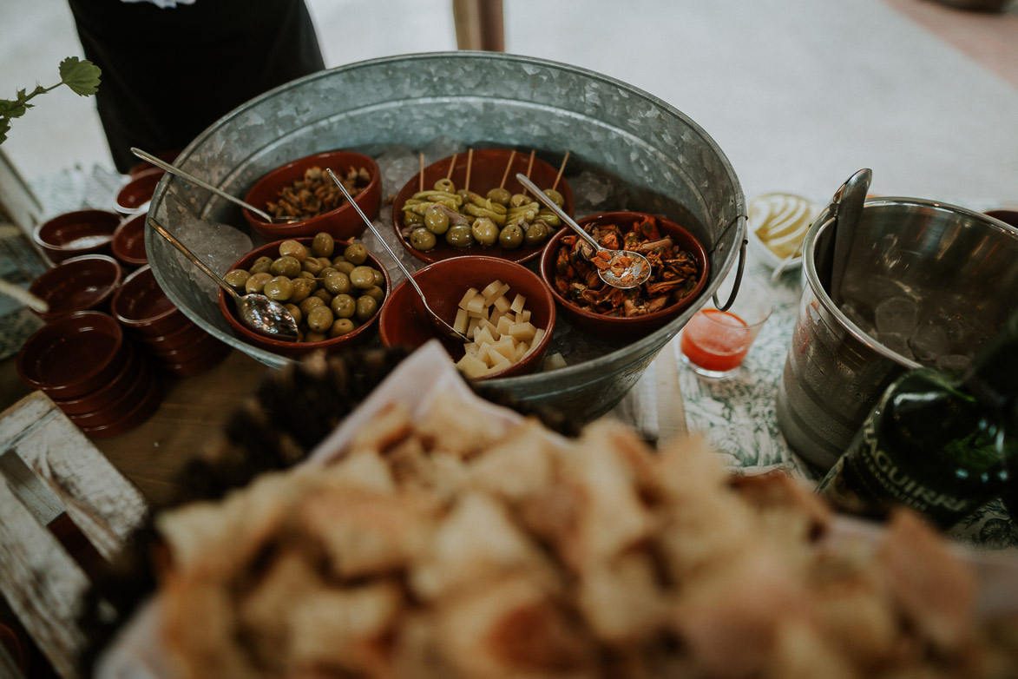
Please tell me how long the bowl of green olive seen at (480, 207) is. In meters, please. About 0.157 m
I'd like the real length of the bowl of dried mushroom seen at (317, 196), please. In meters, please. About 0.127 m
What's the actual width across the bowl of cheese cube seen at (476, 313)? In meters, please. About 0.128 m
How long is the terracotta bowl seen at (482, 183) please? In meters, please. About 0.161 m
